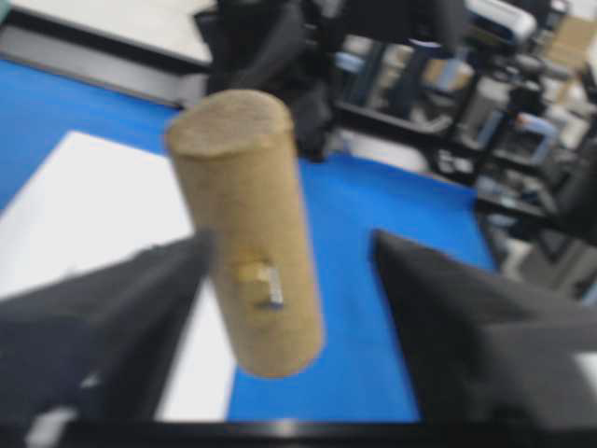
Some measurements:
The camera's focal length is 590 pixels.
viewer distance to the spot at (381, 133): 91 centimeters
the spot at (563, 229) distance from viewpoint: 83 centimeters
estimated depth of the spot at (178, 375): 43 centimeters
